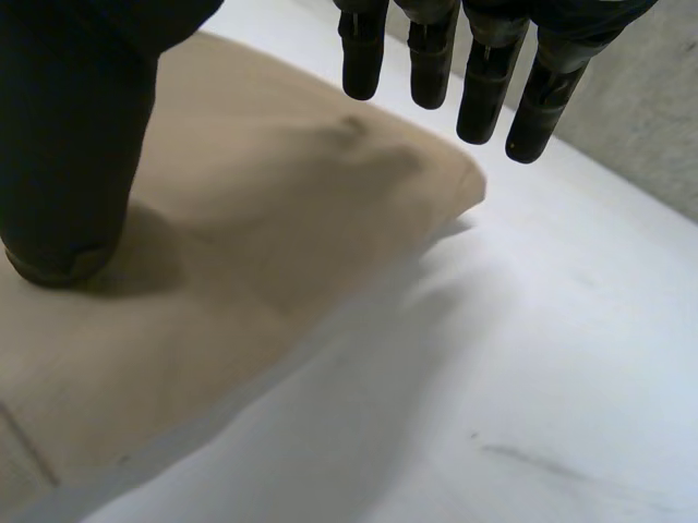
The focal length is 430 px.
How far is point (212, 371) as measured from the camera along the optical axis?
0.138 metres

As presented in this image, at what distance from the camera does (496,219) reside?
30.6cm

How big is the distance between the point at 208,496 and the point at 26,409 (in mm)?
53

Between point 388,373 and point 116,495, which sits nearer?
point 116,495

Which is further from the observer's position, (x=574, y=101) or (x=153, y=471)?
(x=574, y=101)

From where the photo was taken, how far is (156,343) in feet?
0.441

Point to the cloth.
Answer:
(252, 218)

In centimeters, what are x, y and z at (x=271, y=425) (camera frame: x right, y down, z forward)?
(-2.3, 5.3, 13.6)

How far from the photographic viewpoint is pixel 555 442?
0.171 m

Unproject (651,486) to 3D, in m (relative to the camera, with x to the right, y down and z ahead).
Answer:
(0.123, 0.092, 0.171)

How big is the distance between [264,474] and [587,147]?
608mm

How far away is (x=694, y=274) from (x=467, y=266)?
26.7 cm

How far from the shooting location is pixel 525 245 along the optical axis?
0.952 ft

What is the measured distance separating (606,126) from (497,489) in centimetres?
55.6

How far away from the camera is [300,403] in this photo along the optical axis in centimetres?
14.5

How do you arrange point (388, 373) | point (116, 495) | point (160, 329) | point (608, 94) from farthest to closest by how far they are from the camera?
1. point (608, 94)
2. point (388, 373)
3. point (160, 329)
4. point (116, 495)

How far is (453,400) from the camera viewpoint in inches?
6.70

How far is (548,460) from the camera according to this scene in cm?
16.3
